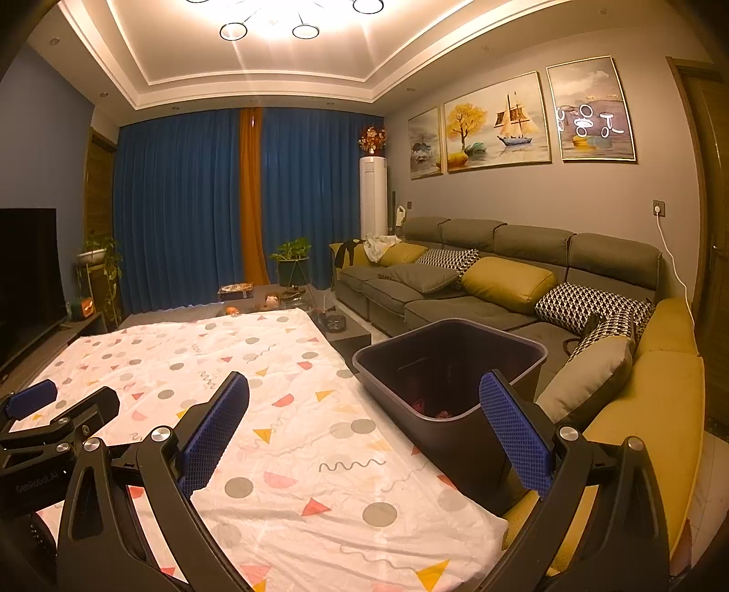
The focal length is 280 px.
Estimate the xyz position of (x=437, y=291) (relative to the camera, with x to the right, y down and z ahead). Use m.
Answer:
(0.528, -0.049, 1.952)

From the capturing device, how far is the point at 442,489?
232 mm

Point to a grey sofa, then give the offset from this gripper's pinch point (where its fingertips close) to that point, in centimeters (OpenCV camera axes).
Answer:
[530,245], offset (115.0, -39.7, 154.0)

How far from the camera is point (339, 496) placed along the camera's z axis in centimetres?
23.2

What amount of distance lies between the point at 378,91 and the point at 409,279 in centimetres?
250.8

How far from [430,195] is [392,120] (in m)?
1.388

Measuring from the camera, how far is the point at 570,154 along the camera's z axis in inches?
53.98

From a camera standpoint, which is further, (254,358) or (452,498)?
(254,358)

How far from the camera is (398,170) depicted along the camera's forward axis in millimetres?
3396

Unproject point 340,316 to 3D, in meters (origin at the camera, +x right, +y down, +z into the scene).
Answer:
(-0.112, 0.091, 1.384)

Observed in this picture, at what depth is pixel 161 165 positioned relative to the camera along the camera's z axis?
247.7 cm

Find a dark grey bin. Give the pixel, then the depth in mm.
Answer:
(524,353), 385 mm

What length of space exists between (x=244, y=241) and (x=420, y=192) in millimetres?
2172

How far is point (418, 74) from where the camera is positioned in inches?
85.45

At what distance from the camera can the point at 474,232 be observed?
85.62 inches

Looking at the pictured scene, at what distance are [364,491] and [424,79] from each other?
3.278 meters

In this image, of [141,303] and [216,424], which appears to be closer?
[216,424]

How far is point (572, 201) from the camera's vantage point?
1466mm

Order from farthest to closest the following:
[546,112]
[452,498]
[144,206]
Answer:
[144,206], [546,112], [452,498]
